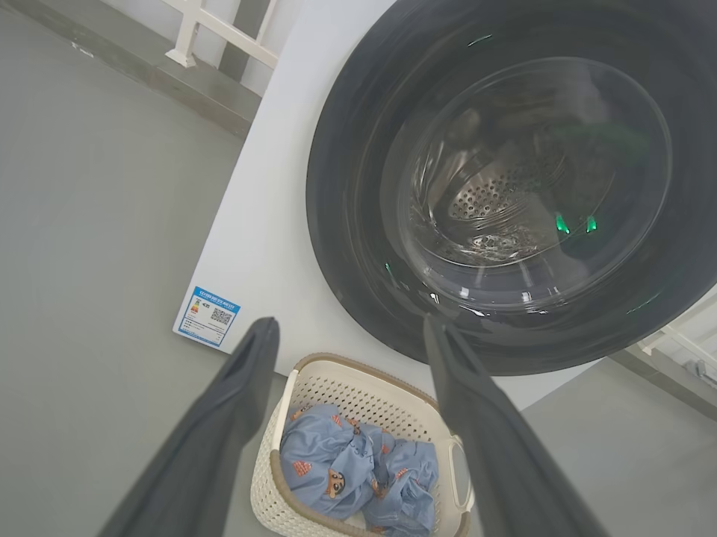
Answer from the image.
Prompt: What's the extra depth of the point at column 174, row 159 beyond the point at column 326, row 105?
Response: It's 20.1 in deeper.

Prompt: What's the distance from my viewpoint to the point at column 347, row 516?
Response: That's 18.9 in.

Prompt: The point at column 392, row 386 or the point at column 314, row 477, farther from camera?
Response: The point at column 392, row 386 lies farther out.

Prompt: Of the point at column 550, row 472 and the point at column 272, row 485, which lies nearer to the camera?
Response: The closer one is the point at column 550, row 472.

